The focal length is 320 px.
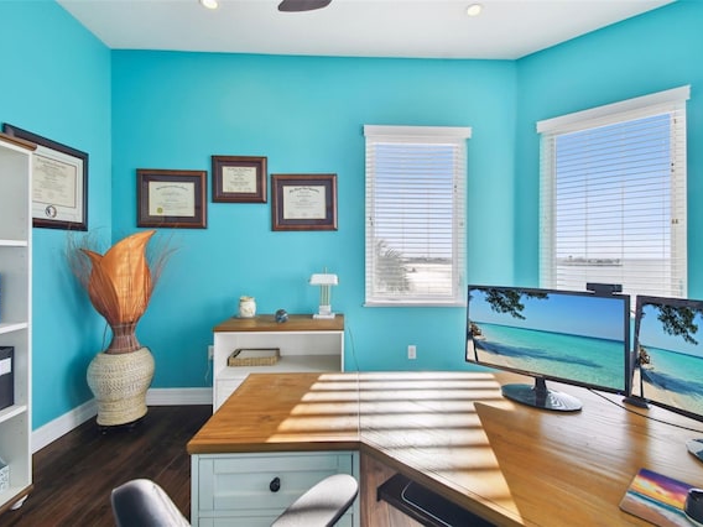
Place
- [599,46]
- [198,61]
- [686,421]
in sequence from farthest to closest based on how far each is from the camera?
[198,61] → [599,46] → [686,421]

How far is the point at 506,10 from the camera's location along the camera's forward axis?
212 cm

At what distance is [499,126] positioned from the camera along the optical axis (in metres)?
2.65

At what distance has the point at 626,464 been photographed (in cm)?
78

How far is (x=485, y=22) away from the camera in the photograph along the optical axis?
2241 millimetres

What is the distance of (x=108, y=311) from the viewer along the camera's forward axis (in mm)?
2242

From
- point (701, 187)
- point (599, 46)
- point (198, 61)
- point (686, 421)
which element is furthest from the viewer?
point (198, 61)

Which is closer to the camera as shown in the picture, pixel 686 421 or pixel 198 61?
pixel 686 421

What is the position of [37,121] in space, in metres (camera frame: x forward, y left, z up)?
(2.15, 1.99, 0.90)

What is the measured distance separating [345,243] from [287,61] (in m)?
1.59

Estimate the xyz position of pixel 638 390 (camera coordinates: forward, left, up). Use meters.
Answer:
(0.95, -0.90, -0.40)

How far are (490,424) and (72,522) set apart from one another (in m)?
1.99

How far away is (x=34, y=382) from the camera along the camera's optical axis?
6.98 ft

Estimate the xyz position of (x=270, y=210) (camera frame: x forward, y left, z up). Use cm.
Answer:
(272, 67, 44)

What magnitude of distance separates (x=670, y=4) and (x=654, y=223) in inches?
57.1

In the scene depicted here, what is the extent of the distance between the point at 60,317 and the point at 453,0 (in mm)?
3398

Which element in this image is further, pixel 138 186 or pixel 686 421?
pixel 138 186

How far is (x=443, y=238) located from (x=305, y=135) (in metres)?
1.46

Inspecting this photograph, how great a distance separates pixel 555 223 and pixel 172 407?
3440 mm

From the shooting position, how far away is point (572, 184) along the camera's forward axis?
2396 mm

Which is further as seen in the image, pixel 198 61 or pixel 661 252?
pixel 198 61

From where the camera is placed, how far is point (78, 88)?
2445 mm

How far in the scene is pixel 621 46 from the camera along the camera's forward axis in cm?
218
